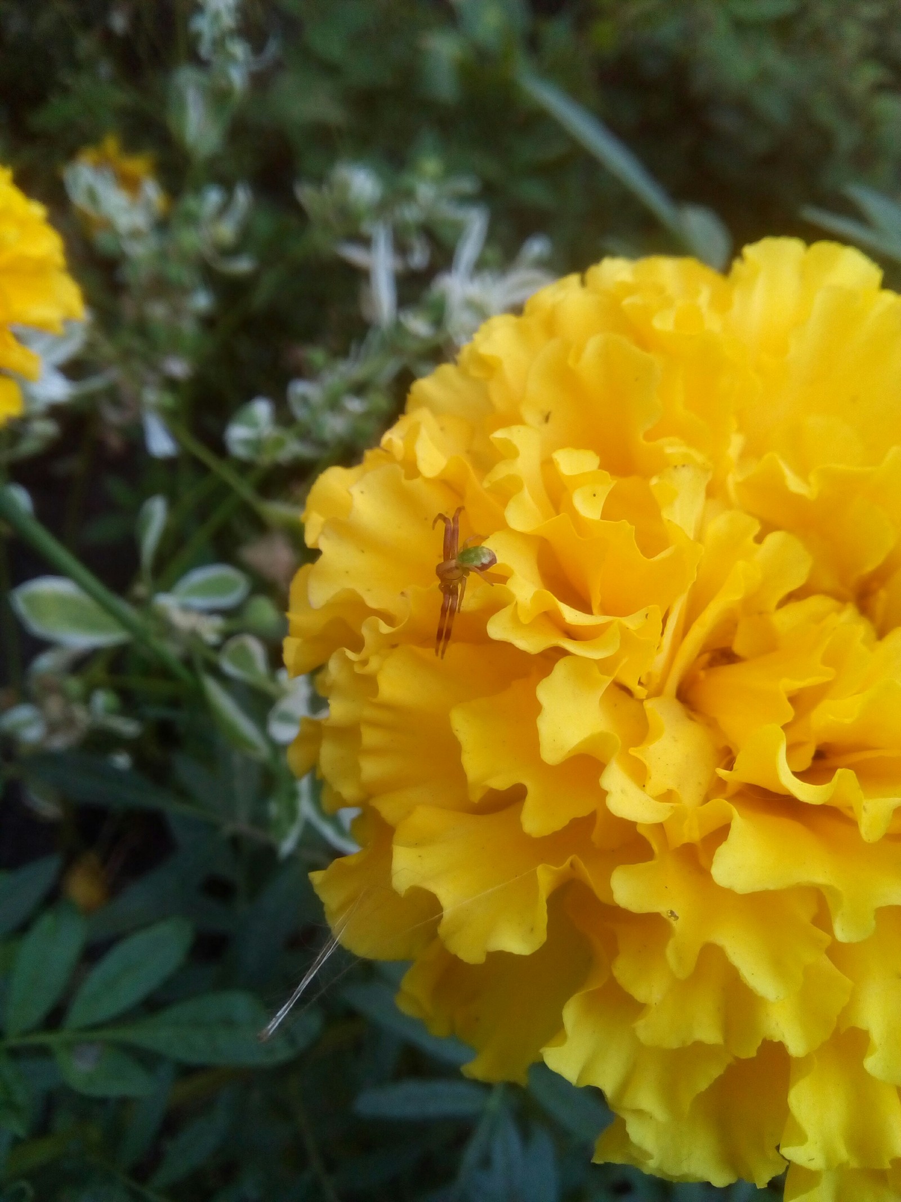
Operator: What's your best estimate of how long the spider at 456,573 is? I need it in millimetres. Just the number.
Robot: 14
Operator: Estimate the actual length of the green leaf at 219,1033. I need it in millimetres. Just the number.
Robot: 23
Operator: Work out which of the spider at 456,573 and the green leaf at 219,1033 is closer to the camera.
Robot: spider
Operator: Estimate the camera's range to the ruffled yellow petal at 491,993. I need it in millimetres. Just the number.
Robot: 124
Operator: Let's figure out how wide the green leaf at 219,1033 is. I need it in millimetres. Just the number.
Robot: 8
